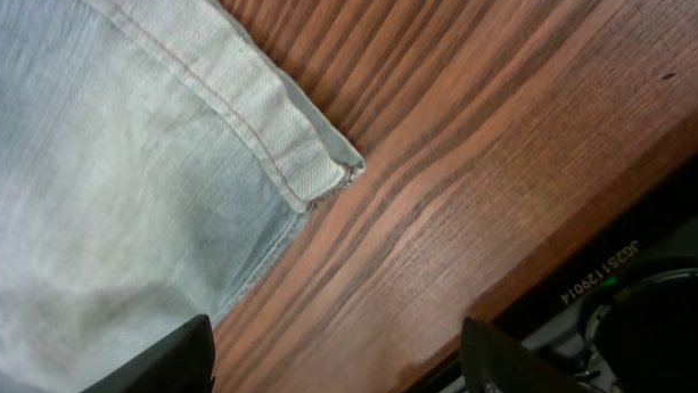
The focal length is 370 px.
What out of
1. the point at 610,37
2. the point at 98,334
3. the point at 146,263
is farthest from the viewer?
the point at 98,334

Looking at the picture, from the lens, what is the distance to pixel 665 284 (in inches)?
6.28

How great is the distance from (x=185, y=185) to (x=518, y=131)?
158mm

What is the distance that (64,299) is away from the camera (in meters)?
0.227

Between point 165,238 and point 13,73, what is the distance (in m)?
0.099

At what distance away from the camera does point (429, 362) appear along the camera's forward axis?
25.6 centimetres

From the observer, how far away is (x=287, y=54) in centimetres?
15.5

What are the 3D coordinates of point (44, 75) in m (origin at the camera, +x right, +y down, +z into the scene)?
(-0.137, -0.054, 0.163)

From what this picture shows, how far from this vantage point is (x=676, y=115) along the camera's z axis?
16.3 cm

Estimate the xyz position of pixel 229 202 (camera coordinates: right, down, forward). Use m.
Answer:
(-0.059, 0.003, 0.181)

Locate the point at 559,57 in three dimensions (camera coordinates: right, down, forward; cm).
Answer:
(8.7, -5.7, 15.2)

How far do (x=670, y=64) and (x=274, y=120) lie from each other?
0.542 ft

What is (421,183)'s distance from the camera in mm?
185

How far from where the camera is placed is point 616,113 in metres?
0.163

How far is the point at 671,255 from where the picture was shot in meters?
0.165

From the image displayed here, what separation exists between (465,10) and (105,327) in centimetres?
27.0

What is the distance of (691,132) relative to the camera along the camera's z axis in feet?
0.545

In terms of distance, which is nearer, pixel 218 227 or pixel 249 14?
pixel 249 14

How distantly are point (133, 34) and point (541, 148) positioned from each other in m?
0.186

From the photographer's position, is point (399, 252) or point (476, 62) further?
point (399, 252)

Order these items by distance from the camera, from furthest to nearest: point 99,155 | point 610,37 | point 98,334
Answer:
point 98,334 → point 99,155 → point 610,37

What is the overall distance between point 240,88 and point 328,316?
15.0 centimetres

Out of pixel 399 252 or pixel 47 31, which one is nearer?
pixel 47 31
